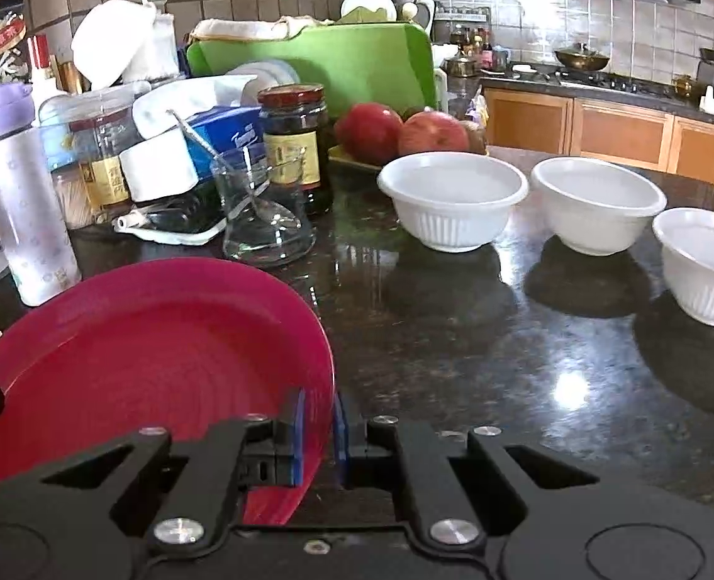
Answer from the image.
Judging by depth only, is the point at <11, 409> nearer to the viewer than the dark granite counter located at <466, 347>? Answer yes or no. Yes
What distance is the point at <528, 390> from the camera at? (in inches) 10.2 inches
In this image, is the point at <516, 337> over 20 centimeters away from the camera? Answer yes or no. Yes
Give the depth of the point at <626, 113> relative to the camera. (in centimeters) 208.9 centimeters
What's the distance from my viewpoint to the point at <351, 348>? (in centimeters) 30.1 centimeters
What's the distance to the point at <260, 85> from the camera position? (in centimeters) 53.0 centimeters
